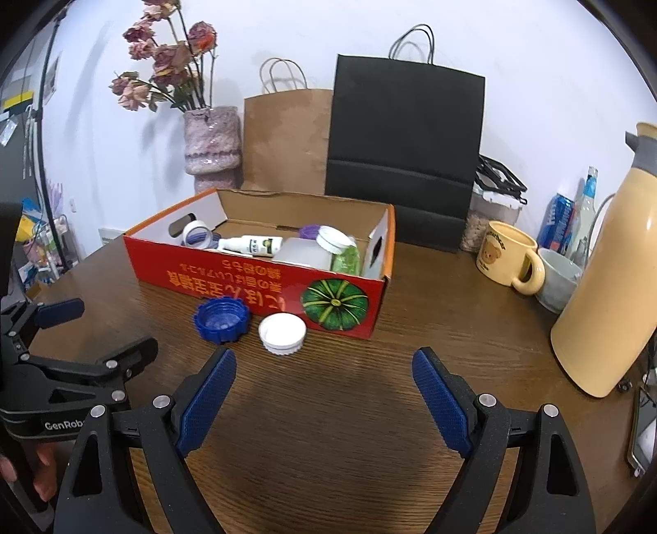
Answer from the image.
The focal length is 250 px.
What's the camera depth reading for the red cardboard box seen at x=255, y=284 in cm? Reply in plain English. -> From the viewpoint of this photo, the red cardboard box seen at x=255, y=284 is 22.2 cm away.
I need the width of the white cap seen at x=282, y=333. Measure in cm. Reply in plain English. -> A gripper closing on the white cap seen at x=282, y=333 needs an opening of about 4.1 cm.
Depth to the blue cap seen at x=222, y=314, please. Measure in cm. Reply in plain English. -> In camera coordinates, the blue cap seen at x=222, y=314 has a depth of 23.1 cm.
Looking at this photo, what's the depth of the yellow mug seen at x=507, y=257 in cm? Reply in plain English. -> The distance from the camera to the yellow mug seen at x=507, y=257 is 30.4 cm.
